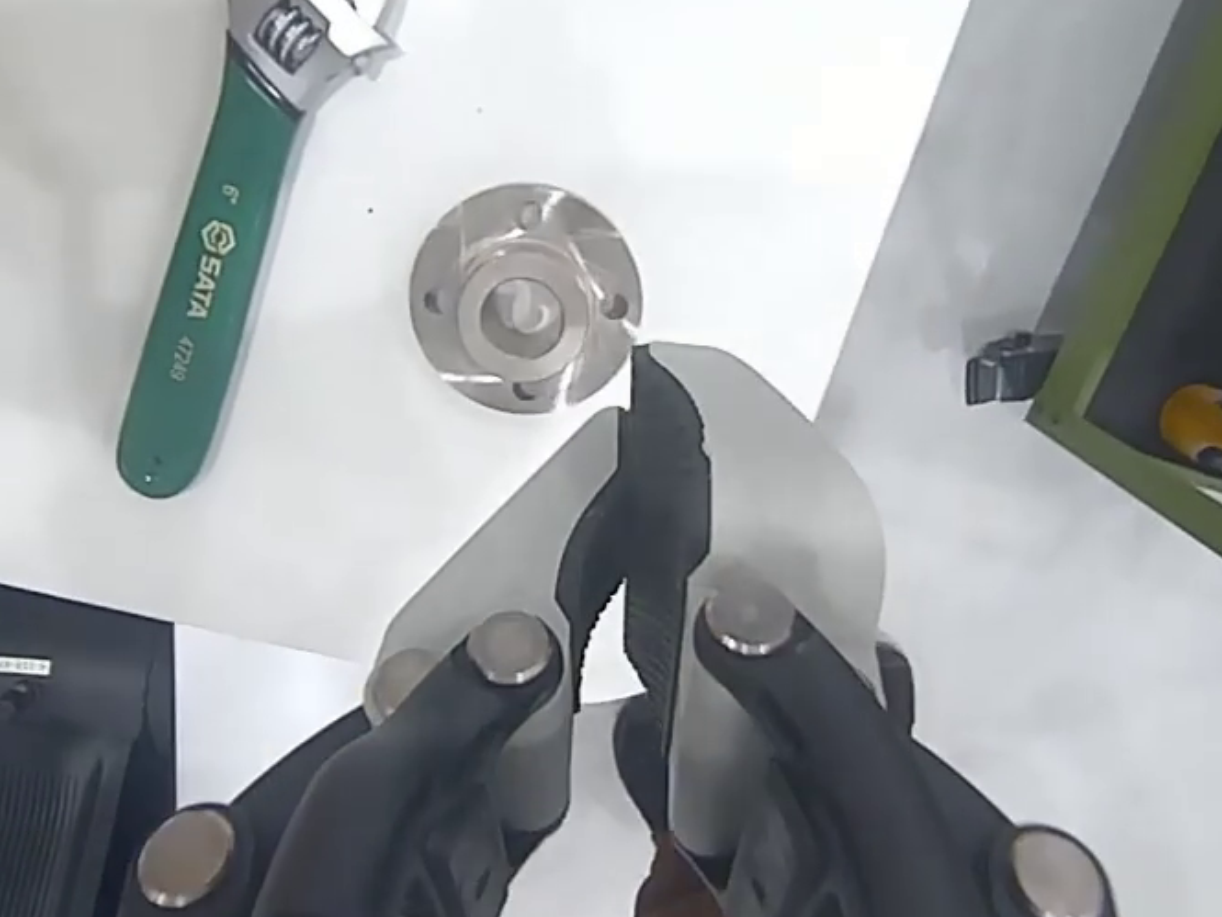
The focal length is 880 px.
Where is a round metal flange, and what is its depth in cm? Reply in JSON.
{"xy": [522, 296], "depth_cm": 21.7}
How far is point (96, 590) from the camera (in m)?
0.239
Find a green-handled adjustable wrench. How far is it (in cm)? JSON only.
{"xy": [302, 26], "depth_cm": 18.6}
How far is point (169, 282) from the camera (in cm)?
20.5
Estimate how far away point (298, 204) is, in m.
0.207
